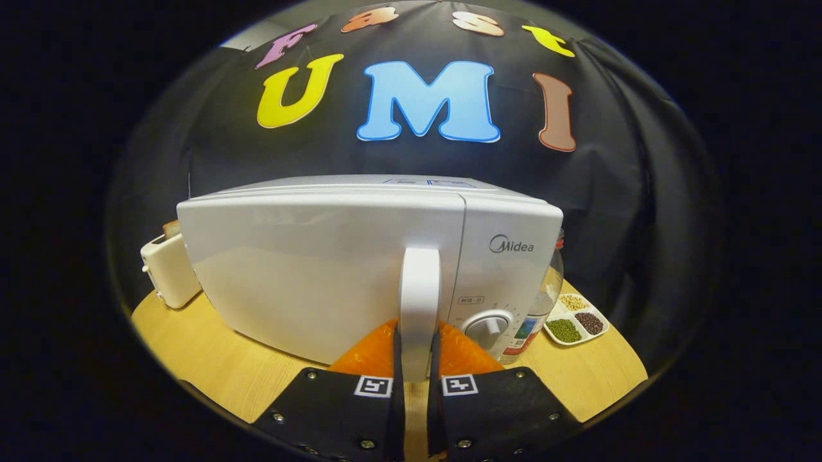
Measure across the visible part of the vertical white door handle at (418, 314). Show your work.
True span ~ 1.9 cm
Edge pixels: (400, 314), (437, 315)
Span in the image = sqrt((437 - 400)**2 + (315 - 314)**2) = 37 px
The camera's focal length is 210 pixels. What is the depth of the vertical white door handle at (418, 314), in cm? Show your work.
Distance = focal length * true span / span in the image = 210 * 1.9 / 37 = 10.8 cm
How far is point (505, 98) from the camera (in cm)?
37.7
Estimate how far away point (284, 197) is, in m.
0.105
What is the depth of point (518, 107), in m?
0.382
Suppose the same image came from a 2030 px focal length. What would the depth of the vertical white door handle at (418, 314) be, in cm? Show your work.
Distance = focal length * true span / span in the image = 2030 * 1.9 / 37 = 104.2 cm
